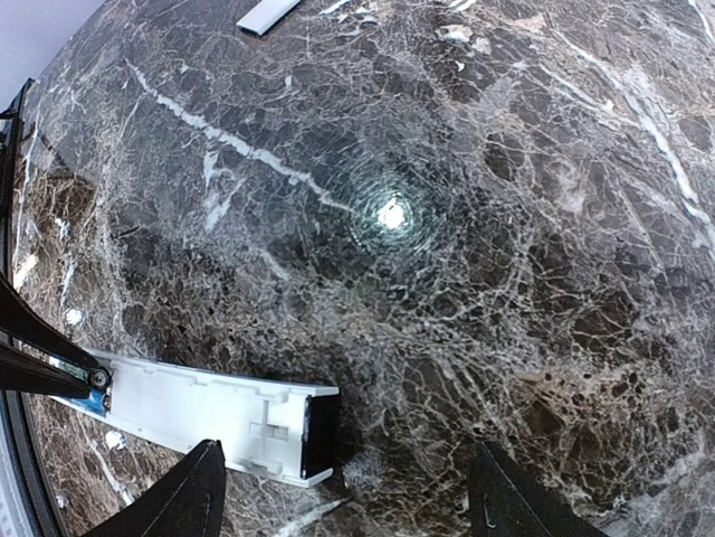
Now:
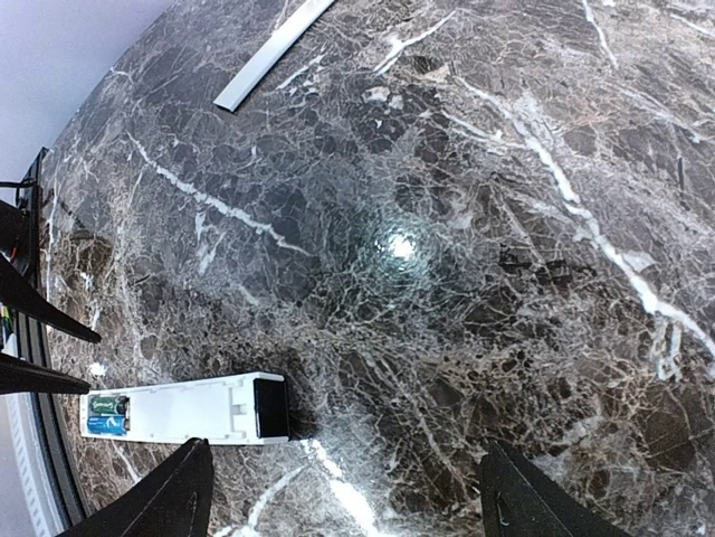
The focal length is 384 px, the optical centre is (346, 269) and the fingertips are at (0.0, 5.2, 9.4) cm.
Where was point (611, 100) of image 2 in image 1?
out of view
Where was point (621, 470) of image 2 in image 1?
[711, 511]
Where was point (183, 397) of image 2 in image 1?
[191, 392]
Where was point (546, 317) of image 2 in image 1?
[663, 334]
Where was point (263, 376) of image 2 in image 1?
[317, 392]
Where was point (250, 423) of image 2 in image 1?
[292, 455]
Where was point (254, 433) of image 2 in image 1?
[296, 471]
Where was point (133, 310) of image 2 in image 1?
[115, 269]
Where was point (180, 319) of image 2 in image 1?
[176, 287]
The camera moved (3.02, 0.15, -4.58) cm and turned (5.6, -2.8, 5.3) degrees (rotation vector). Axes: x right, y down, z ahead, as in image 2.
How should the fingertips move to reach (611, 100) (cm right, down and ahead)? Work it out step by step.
Match in image 1: out of view, so can't triangulate
Depth ~ 14.1 cm
Right of the camera ~ 12.7 cm
Down from the camera ~ -8.1 cm
Offset = (right, down, depth) - fingertips = (12.7, -8.1, 14.1) - (0.0, 5.2, 9.4) = (12.7, -13.3, 4.7) cm
Is that point where the fingertips would close? no
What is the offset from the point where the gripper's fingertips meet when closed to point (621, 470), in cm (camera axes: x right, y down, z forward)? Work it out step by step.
Match in image 1: (711, 511)
Lens distortion: too large to triangulate
Depth ~ 9.8 cm
Right of the camera ~ 9.7 cm
Down from the camera ~ 7.1 cm
Offset = (right, down, depth) - fingertips = (9.7, 7.1, 9.8) - (0.0, 5.2, 9.4) = (9.7, 1.9, 0.4) cm
Is that point where the fingertips would close? no
